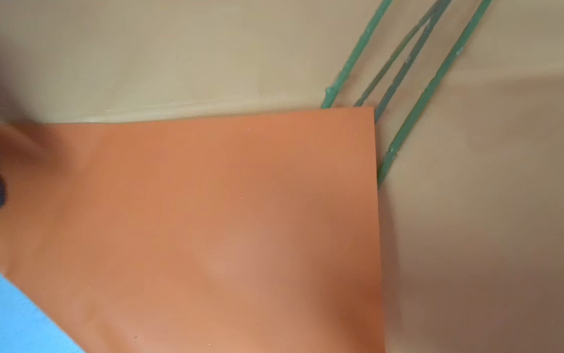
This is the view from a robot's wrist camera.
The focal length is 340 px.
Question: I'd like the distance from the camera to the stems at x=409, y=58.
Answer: I'd estimate 8.1 inches.

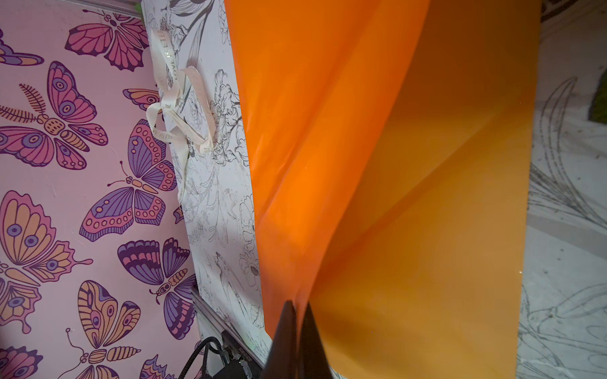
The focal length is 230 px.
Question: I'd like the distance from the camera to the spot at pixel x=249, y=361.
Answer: I'd estimate 18.3 inches.

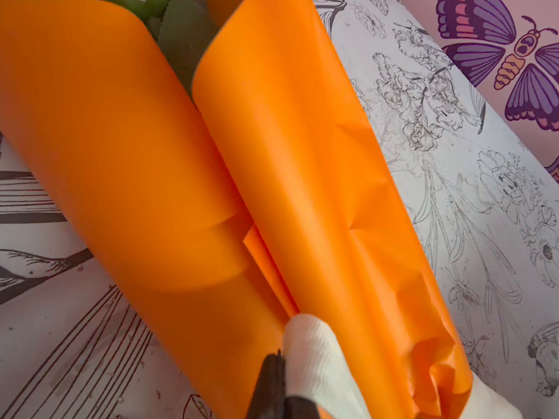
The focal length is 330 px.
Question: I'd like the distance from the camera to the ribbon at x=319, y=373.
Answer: I'd estimate 3.3 inches.

